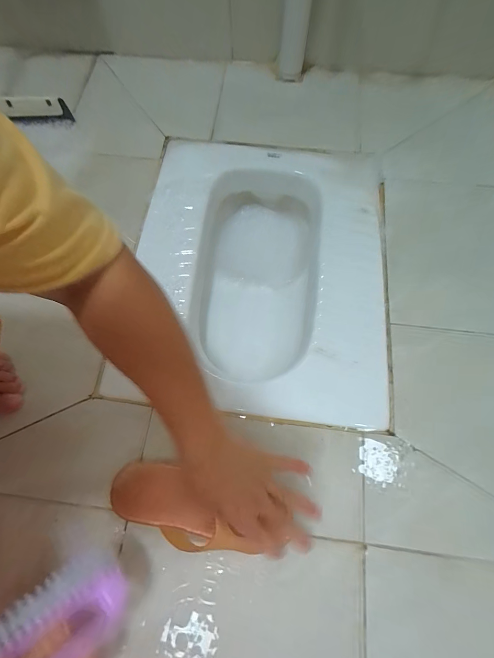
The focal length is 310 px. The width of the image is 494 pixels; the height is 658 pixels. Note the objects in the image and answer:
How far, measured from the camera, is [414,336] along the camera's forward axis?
48.9cm

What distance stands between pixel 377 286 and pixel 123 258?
413 mm

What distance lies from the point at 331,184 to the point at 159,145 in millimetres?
362

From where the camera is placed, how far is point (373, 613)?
365mm

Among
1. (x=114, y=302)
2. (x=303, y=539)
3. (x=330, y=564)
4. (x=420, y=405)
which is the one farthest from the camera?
(x=420, y=405)

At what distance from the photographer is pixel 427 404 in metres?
0.47

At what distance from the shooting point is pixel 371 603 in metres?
0.37

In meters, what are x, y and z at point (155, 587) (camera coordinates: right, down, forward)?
(-0.110, 0.310, 0.373)

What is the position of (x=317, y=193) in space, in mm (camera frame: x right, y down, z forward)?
(142, -270, 620)

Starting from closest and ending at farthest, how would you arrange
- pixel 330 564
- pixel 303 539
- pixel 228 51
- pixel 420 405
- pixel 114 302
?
1. pixel 114 302
2. pixel 303 539
3. pixel 330 564
4. pixel 420 405
5. pixel 228 51

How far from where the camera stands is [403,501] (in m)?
0.41

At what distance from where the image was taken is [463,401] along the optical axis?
18.21 inches

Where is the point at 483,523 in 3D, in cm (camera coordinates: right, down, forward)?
(30.4, 25.1, 39.9)

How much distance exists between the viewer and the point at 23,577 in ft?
1.19

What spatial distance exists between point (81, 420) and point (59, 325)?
156 millimetres

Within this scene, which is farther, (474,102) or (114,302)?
(474,102)

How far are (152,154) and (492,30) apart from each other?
29.14 inches

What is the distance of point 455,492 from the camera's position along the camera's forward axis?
0.41m

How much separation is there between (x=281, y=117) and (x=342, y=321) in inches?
24.76

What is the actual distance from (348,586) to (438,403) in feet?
0.91

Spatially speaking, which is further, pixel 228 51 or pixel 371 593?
pixel 228 51

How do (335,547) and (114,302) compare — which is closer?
(114,302)

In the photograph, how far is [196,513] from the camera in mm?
389
